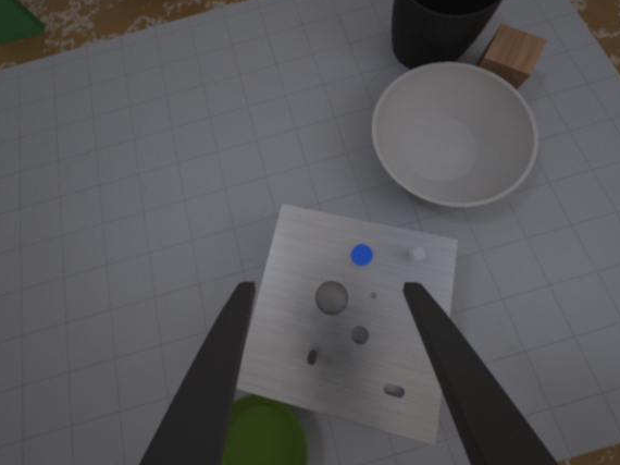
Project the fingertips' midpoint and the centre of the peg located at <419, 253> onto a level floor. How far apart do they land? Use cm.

7.4 cm

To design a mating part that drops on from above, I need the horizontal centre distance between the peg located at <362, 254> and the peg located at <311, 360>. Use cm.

8.5 cm

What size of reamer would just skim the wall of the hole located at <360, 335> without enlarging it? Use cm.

1.3 cm

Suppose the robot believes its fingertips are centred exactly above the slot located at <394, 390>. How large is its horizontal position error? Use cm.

8.6 cm

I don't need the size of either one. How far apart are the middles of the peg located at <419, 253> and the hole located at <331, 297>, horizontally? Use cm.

7.6 cm

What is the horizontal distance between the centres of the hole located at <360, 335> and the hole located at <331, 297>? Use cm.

3.5 cm

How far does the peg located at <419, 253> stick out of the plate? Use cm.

1.3 cm

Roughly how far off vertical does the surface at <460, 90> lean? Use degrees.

45 degrees

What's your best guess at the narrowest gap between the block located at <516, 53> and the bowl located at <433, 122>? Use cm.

0.5 cm

